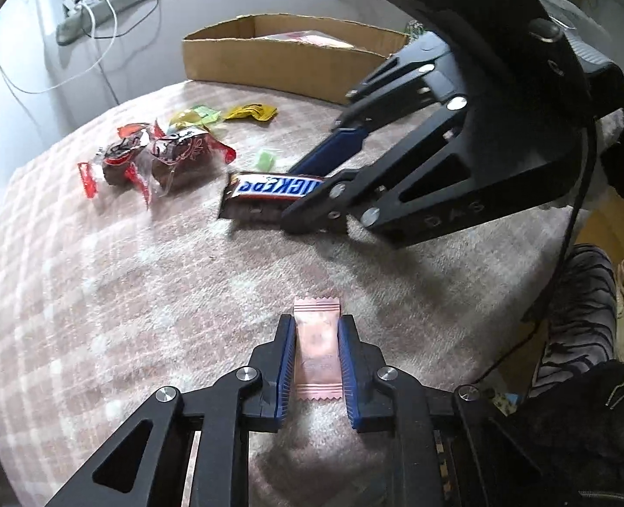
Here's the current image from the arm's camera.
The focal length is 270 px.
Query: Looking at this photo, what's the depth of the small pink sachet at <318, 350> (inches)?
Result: 4.4 inches
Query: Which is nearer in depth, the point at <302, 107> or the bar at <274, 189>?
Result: the bar at <274, 189>
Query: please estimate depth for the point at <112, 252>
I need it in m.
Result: 0.136 meters
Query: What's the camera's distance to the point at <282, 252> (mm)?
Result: 144 millimeters
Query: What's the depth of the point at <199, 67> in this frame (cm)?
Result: 24.1 centimeters
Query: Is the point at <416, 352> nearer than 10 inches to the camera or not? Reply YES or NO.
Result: YES
